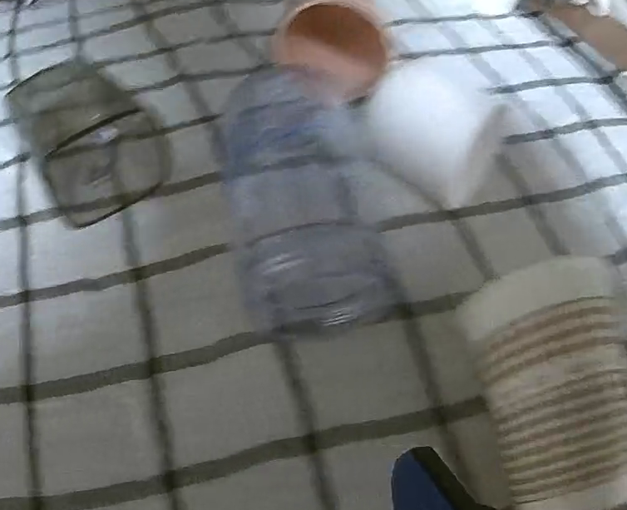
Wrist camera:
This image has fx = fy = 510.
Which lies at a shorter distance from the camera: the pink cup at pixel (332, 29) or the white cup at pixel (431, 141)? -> The white cup
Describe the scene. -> Several cups and a clear bottle are spread over a pale cloth with a dark grid pattern. An orange-brown cup and a white cup lie near the top, a clear cup or glass is at the left, and a brown-striped cup is at the lower right. The image is blurry, and a dark blue and black tip shows at the bottom edge.
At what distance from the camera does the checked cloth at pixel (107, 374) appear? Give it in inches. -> 8.2 inches
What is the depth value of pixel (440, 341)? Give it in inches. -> 9.3 inches
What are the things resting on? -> A pale cloth with dark grid lines.
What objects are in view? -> A clear bottle, a clear cup or glass, an orange-brown cup, a white cup and a striped cup.
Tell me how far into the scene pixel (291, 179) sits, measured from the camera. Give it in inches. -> 7.8 inches
